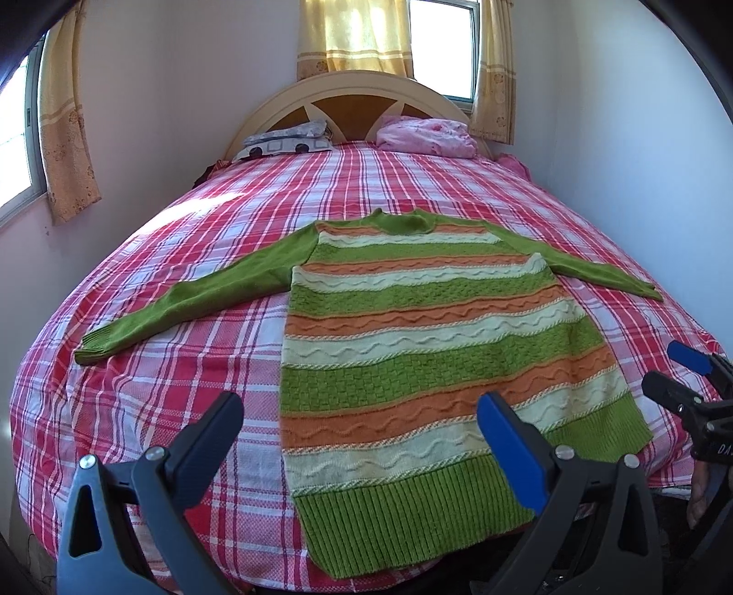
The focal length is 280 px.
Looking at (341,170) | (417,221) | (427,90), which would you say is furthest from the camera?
(427,90)

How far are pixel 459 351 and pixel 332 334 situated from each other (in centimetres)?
13.6

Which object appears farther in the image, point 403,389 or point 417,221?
point 417,221

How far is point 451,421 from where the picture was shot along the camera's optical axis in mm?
217

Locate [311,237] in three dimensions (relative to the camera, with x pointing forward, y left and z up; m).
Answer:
(0.485, 0.083, 0.133)

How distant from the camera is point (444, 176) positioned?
86.5 cm

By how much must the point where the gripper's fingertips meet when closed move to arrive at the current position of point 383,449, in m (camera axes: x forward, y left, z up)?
(0.080, -0.021, -0.079)

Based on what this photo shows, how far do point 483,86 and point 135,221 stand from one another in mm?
2457

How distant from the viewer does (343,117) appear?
59.82 inches

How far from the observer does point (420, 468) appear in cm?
19.4

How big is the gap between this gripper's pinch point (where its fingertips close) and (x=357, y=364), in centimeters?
14.4

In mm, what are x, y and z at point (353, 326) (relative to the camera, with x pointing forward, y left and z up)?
(310, 5, -16)

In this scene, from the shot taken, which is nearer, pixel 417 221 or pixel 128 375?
pixel 128 375

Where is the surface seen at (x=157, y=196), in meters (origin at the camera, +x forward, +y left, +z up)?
(1.485, 1.422, 0.822)

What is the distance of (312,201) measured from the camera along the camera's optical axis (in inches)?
25.39

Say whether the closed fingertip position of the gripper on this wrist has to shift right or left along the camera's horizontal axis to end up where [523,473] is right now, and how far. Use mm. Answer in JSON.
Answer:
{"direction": "right", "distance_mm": 52}

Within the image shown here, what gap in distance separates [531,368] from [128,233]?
1963 millimetres

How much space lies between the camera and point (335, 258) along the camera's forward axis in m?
0.428

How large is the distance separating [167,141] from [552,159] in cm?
305.6

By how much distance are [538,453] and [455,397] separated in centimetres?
17.6

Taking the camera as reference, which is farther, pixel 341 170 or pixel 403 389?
pixel 341 170

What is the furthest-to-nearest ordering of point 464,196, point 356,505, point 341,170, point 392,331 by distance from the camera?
1. point 341,170
2. point 464,196
3. point 392,331
4. point 356,505

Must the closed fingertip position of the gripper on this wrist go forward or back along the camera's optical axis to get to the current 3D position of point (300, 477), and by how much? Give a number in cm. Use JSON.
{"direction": "forward", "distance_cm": 5.9}

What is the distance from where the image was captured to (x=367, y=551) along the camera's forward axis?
0.147m

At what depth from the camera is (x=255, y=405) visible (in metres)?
0.242

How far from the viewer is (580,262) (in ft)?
1.371

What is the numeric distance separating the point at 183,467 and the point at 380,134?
5.557 feet
